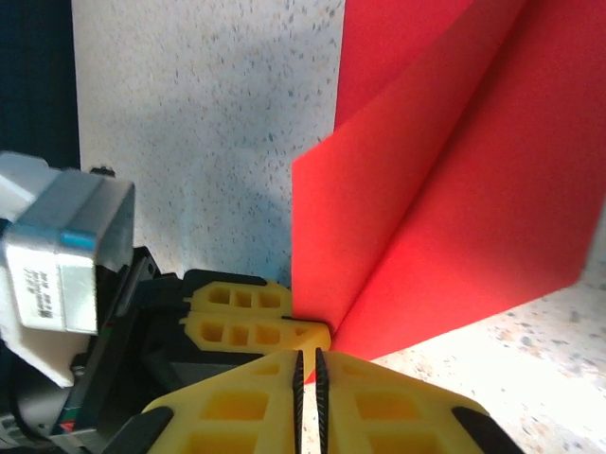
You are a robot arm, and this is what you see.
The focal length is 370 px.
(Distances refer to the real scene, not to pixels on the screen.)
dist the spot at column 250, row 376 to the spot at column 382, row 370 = 2.7 cm.
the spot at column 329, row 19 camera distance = 16.1 cm.
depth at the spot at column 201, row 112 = 26.1 cm.
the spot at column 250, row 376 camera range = 7.4 cm.
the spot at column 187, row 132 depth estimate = 28.0 cm.
